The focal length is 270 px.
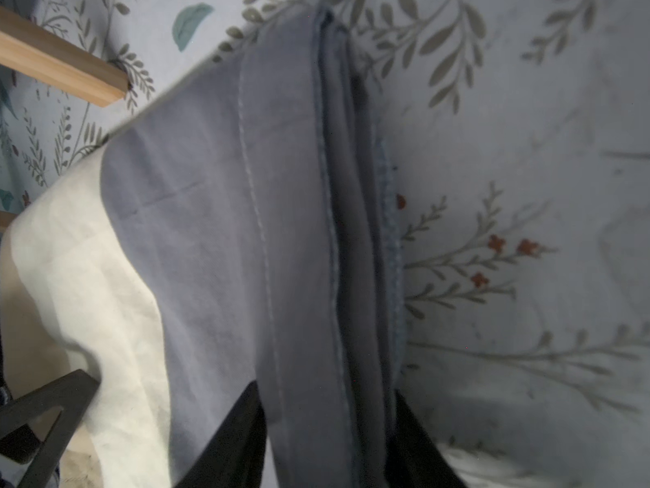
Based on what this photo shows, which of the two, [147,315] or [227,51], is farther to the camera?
[147,315]

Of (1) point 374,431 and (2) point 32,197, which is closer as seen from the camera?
(1) point 374,431

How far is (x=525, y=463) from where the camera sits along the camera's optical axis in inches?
3.09

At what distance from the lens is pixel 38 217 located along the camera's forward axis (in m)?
0.149

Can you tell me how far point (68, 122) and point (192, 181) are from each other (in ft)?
0.460

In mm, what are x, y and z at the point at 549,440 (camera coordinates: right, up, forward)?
(60, -49, 74)

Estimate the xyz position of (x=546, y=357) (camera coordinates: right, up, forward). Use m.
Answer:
(0.057, -0.027, 0.071)

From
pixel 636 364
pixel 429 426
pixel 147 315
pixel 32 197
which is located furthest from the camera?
pixel 32 197

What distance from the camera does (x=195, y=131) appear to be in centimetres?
9.0

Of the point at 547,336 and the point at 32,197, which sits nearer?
the point at 547,336

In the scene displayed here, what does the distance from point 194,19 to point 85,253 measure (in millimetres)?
110

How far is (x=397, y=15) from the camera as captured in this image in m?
0.072

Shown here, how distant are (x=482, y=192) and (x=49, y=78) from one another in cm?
16.9

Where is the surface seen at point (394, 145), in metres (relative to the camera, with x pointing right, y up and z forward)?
(0.020, 0.027, 0.079)

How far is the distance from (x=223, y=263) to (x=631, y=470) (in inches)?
4.74

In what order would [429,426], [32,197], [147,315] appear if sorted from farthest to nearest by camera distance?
[32,197] → [147,315] → [429,426]

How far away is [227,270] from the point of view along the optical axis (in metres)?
0.093

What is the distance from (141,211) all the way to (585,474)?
15.9 cm

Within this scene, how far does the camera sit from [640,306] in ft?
0.199

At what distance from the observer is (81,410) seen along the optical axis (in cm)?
15.9

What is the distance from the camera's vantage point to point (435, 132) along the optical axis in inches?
2.89

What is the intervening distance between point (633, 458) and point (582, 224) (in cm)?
5.5

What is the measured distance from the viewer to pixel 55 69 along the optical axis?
111 millimetres
